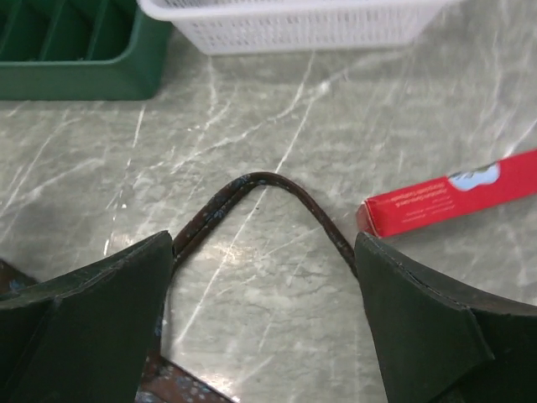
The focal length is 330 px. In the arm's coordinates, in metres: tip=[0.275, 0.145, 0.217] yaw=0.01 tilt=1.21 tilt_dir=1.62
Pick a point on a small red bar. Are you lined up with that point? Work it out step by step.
Small red bar: at (446, 197)
Spot straight below the gripper: (295, 281)
Offset right in the image ≈ 0.146 m
Offset up in the image ≈ 0.071 m
Image right, in the arm's axes = (cos(yaw), sin(yaw)) = (cos(0.01), sin(0.01)) = (1.000, 0.010)
Image up, in the arm's axes = (-sin(yaw), cos(yaw)) = (-0.010, 1.000)
Move = offset right × image right + offset up × image up = 0.146 × (1.000, 0.010) + 0.071 × (-0.010, 1.000) = (0.145, 0.072) m
New position = tip + move = (0.275, 0.145) + (0.145, 0.072) = (0.420, 0.217) m
Distance to move = √(0.145² + 0.072²) = 0.162 m
Lined up (within 0.02 m)? 0.162 ≥ 0.02, so no
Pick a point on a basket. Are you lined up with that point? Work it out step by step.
Basket: at (222, 27)
Spot straight below the gripper: (295, 281)
Offset right in the image ≈ -0.071 m
Offset up in the image ≈ 0.271 m
Image right, in the arm's axes = (cos(yaw), sin(yaw)) = (cos(0.01), sin(0.01)) = (1.000, 0.010)
Image up, in the arm's axes = (-sin(yaw), cos(yaw)) = (-0.010, 1.000)
Move = offset right × image right + offset up × image up = -0.071 × (1.000, 0.010) + 0.271 × (-0.010, 1.000) = (-0.074, 0.270) m
New position = tip + move = (0.275, 0.145) + (-0.074, 0.270) = (0.201, 0.415) m
Distance to move = √((-0.074)² + 0.270²) = 0.280 m
Lined up (within 0.02 m)? 0.280 ≥ 0.02, so no
